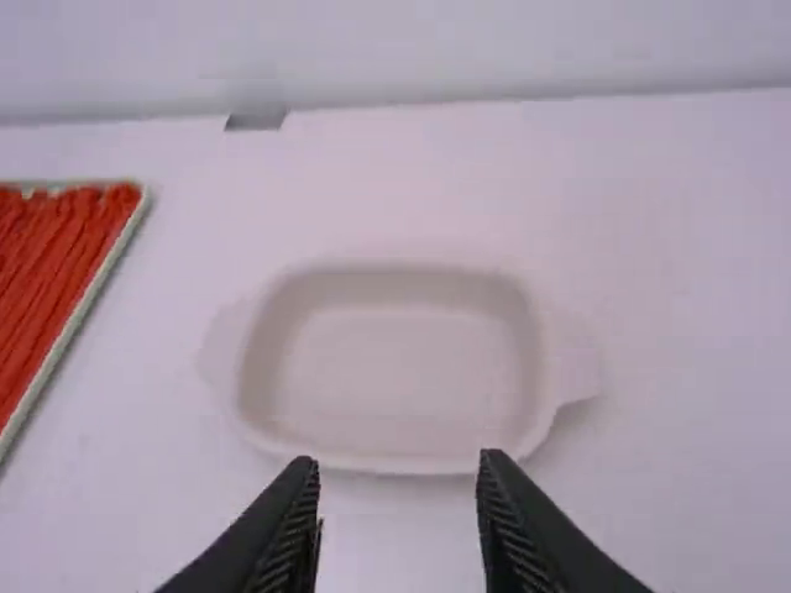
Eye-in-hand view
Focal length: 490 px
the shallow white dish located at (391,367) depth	13.0 inches
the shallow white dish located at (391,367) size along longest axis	8.7 inches
